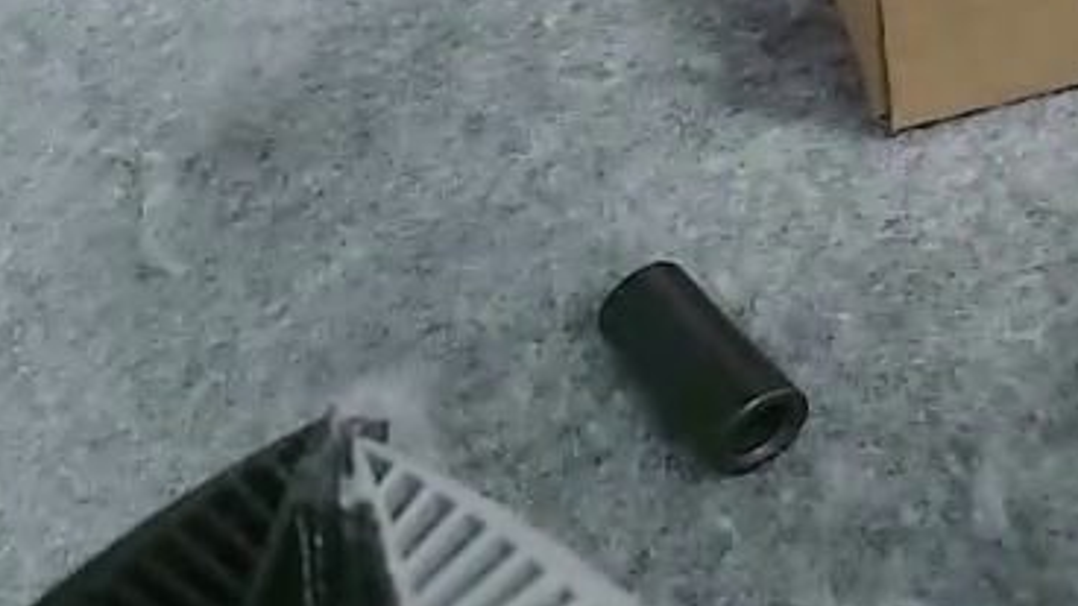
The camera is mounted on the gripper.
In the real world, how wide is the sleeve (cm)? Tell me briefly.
Measured across, the sleeve comes to 1.9 cm.
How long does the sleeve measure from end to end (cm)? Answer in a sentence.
Based on the photo, the length of the sleeve is estimated at 3.7 cm.
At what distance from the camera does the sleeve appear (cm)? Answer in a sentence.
The photo places the sleeve at a depth of 20.3 cm.
